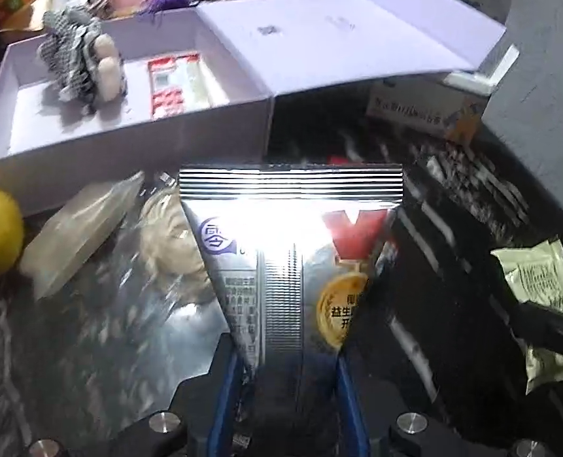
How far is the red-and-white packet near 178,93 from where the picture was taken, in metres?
0.359 metres

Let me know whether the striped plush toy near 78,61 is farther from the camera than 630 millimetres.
No

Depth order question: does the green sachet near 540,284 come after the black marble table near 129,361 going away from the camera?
No

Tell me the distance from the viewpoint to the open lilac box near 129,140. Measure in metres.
0.257 metres

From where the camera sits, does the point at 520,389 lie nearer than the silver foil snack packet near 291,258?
No

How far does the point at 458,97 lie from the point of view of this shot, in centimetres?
35.3 centimetres

